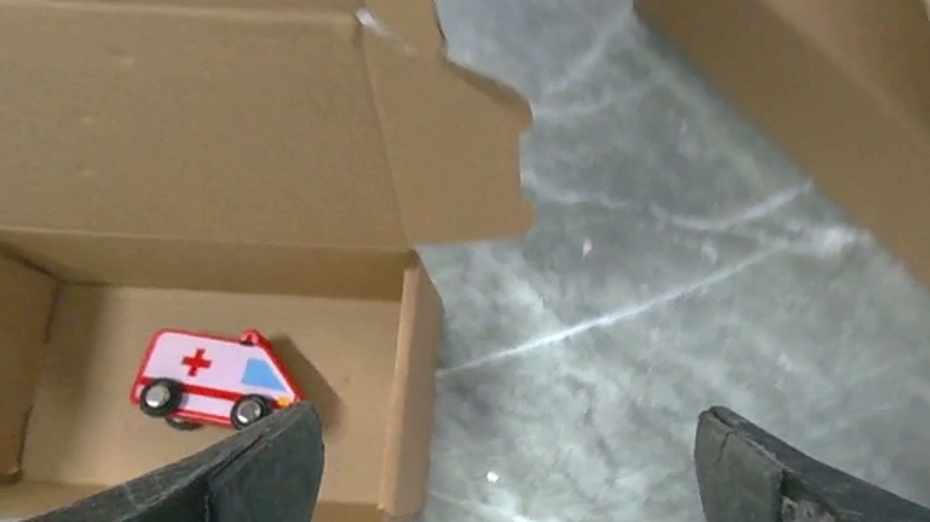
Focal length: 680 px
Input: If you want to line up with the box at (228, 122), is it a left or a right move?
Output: left
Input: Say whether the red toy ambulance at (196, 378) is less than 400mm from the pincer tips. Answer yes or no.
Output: yes
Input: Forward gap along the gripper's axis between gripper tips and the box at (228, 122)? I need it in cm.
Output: 9.6cm
